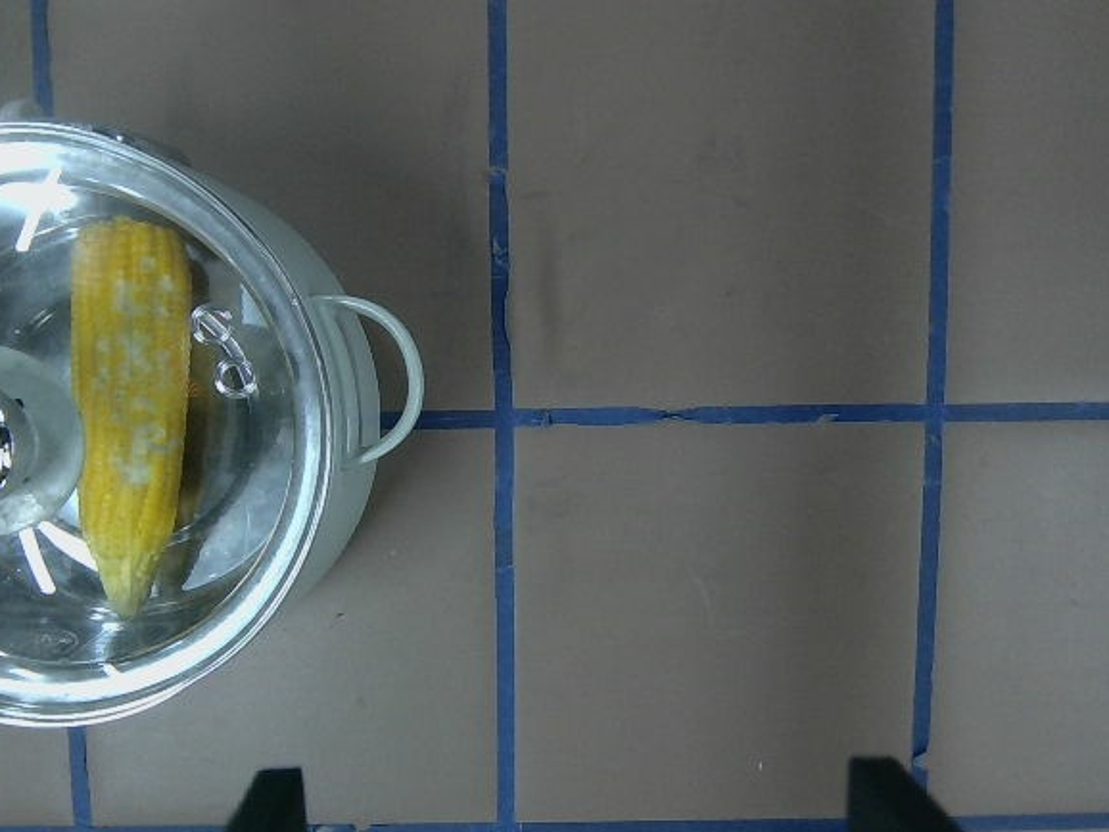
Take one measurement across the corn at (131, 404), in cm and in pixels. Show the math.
Physical size ≈ 18.0 cm
Edges: (131, 219), (131, 614)
Apparent size = 614 - 219 = 395 px
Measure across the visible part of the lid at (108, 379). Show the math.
Physical size ≈ 23.0 cm
Edges: (108, 137), (108, 716)
Apparent size = 716 - 137 = 579 px
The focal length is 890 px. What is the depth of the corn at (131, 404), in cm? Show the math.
Distance = focal length * physical size / apparent size = 890 * 18.0 / 395 = 40.6 cm
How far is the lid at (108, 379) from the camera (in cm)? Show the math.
Distance = focal length * physical size / apparent size = 890 * 23.0 / 579 = 35.4 cm
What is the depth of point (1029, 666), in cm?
50.0
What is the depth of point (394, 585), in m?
0.50
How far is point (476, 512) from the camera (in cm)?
49.3
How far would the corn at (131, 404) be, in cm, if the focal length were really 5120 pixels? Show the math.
Distance = focal length * physical size / apparent size = 5120 * 18.0 / 395 = 233.3 cm
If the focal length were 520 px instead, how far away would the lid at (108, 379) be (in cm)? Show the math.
Distance = focal length * physical size / apparent size = 520 * 23.0 / 579 = 20.7 cm
